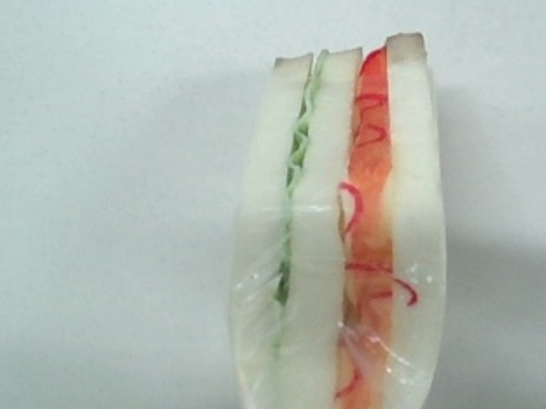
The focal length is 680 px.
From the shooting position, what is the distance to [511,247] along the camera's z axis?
0.256m

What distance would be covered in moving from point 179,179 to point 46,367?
96 mm

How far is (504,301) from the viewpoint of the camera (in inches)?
10.21

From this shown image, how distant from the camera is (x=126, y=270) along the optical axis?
0.277 meters

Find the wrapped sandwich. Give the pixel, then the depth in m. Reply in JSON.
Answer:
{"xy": [340, 303], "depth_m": 0.129}

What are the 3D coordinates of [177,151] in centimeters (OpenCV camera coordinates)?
(-3.5, -2.0, 26.7)

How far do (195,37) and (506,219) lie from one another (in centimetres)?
13.5

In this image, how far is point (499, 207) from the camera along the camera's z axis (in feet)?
0.835

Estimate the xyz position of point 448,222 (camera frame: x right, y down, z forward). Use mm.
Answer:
(68, 7, 258)

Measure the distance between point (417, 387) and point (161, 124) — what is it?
16.8cm

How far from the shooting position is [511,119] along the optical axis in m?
0.249

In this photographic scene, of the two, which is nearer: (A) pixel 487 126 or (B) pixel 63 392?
(A) pixel 487 126

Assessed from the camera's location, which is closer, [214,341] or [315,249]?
[315,249]

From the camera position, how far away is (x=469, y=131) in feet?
0.826

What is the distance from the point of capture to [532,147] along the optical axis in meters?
0.250

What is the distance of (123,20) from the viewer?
0.263 m

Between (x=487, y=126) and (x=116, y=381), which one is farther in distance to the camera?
(x=116, y=381)

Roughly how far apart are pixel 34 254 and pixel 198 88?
3.62 inches
